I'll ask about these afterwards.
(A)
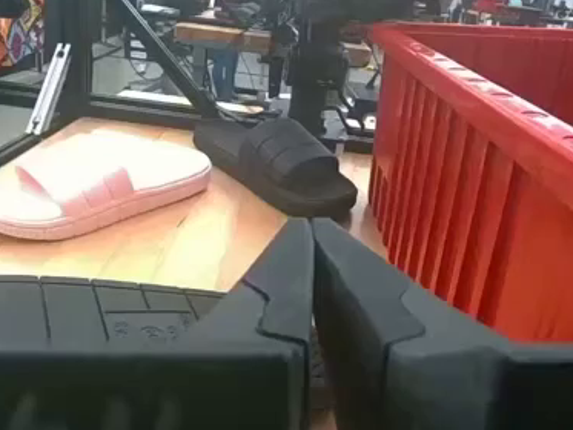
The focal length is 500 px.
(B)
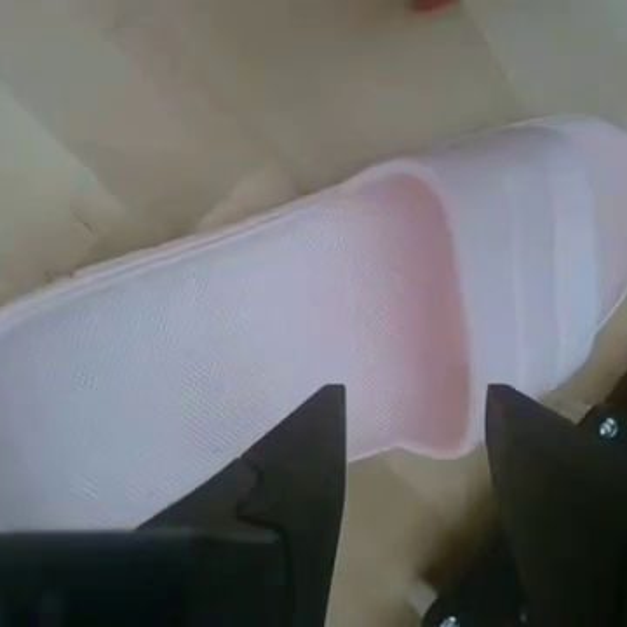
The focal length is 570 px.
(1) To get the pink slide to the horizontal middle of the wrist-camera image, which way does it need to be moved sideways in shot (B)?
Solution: left
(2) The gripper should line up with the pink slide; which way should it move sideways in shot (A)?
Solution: left
